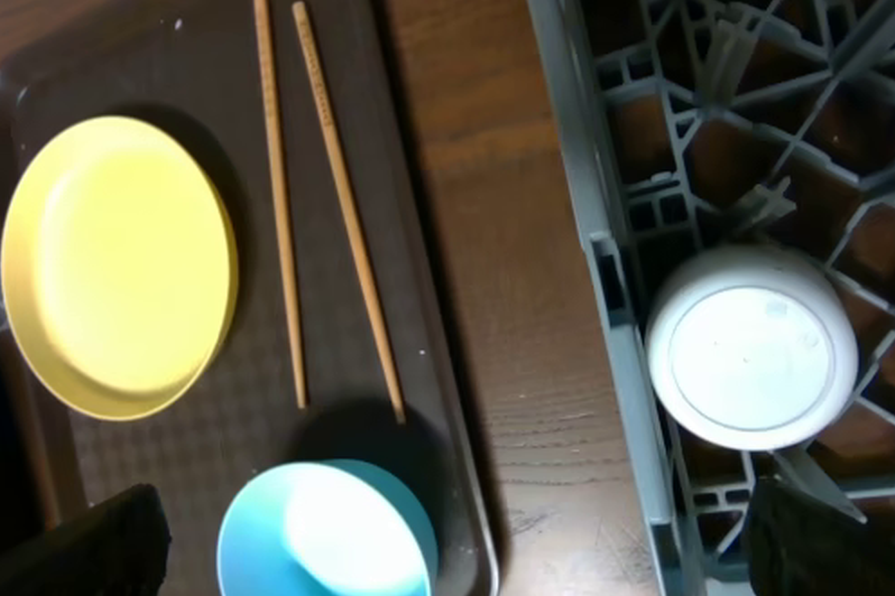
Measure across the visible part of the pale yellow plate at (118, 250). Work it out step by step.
Physical size ~ 18.5 cm
Endpoints: (118, 118), (118, 419)
Apparent size = 419 - 118 = 301 px
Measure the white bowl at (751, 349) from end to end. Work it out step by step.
Physical size ~ 6.1 cm
Endpoints: (751, 248), (751, 448)
Apparent size = 448 - 248 = 200 px
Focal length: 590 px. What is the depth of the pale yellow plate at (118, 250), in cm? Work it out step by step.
Distance from the camera = focal length * physical size / apparent size = 590 * 18.5 / 301 = 36.3 cm
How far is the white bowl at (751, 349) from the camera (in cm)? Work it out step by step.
Distance from the camera = focal length * physical size / apparent size = 590 * 6.1 / 200 = 18.0 cm
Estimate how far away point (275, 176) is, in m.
0.331
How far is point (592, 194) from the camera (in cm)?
18.7
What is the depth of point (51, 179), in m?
0.371
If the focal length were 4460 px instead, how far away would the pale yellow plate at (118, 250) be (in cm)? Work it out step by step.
Distance from the camera = focal length * physical size / apparent size = 4460 * 18.5 / 301 = 274.1 cm
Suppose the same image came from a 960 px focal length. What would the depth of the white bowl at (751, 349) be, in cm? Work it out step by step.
Distance from the camera = focal length * physical size / apparent size = 960 * 6.1 / 200 = 29.3 cm
